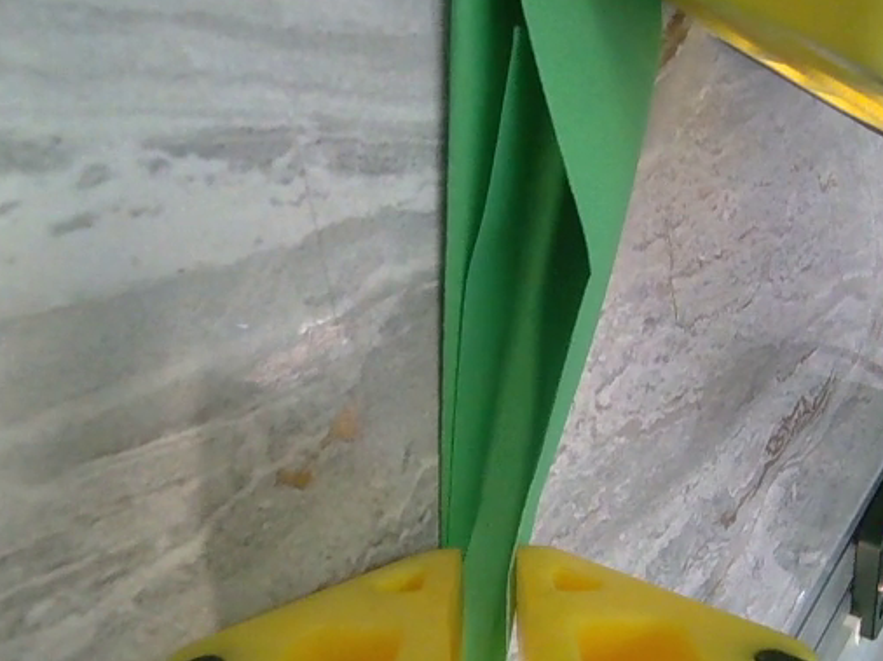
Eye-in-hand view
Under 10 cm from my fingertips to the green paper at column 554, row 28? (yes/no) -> Yes.
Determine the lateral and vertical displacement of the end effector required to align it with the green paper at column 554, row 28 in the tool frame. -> 0.8 cm to the right and 6.9 cm up.
